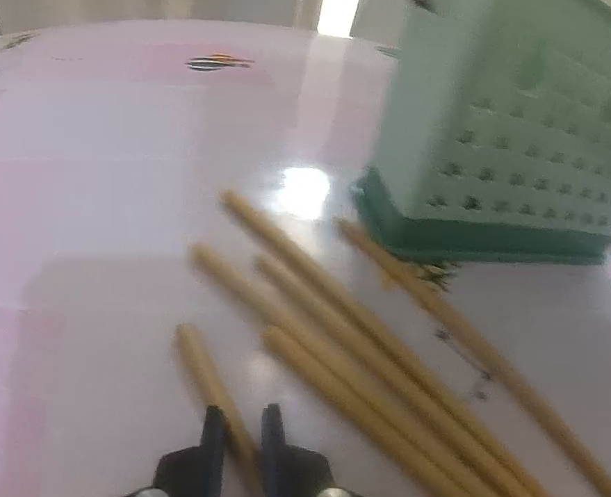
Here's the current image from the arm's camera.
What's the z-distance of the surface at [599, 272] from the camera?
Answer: 9.3 in
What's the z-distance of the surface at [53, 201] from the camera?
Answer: 6.9 in
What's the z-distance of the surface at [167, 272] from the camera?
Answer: 6.3 in
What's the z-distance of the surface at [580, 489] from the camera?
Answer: 5.1 in
